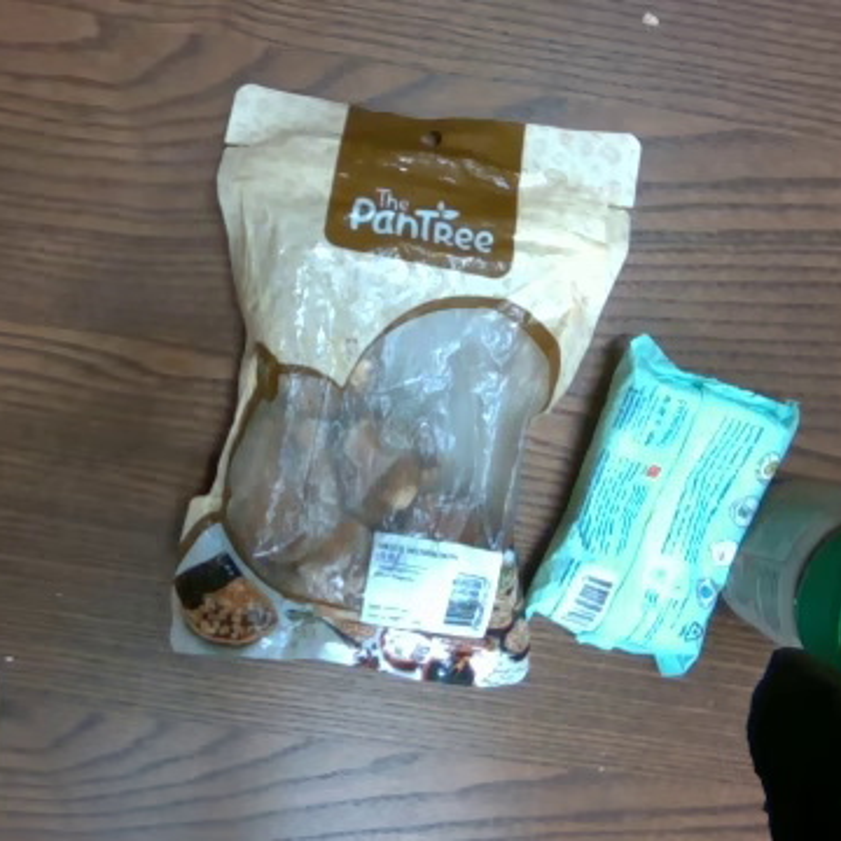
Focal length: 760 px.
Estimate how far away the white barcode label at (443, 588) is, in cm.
29.0
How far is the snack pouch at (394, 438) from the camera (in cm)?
29.6
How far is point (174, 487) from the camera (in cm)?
31.6
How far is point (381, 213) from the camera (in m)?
0.276
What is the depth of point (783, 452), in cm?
29.6
